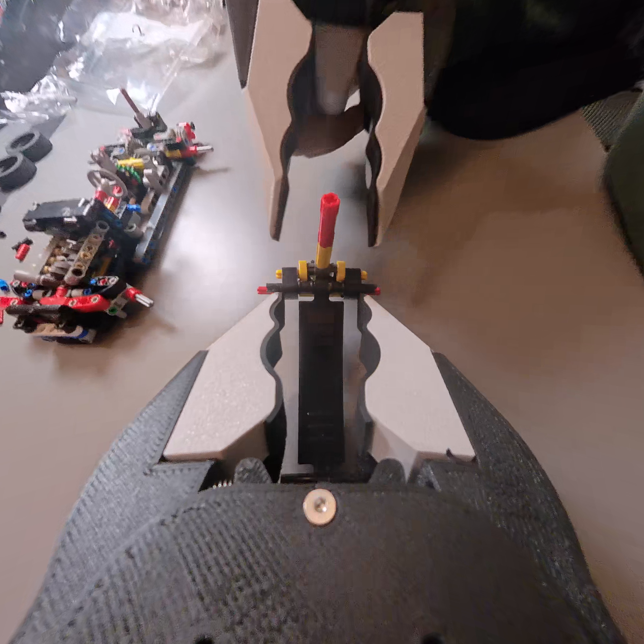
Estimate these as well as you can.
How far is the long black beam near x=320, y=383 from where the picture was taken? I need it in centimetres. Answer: 14.1 cm
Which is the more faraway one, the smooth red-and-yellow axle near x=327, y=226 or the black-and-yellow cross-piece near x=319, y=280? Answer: the black-and-yellow cross-piece
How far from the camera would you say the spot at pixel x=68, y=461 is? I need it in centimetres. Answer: 16.1 cm
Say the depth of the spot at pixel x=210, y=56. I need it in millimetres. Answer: 364 mm
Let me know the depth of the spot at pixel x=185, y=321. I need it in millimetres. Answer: 194 mm
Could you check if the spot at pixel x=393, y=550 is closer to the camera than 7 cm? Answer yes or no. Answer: yes
